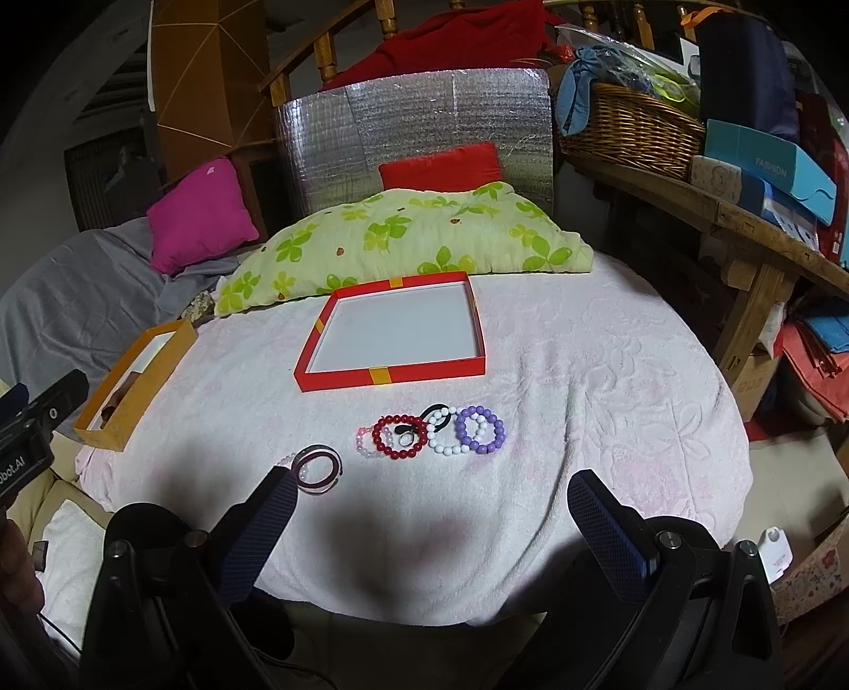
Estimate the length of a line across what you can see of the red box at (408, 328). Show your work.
Physical size ≈ 28.1 cm
Edges: (307, 338), (479, 322)
Size in pixels = sqrt((479 - 307)^2 + (338 - 322)^2) = 173 px
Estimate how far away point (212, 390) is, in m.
0.48
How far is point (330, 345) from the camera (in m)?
0.52
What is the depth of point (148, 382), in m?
0.49
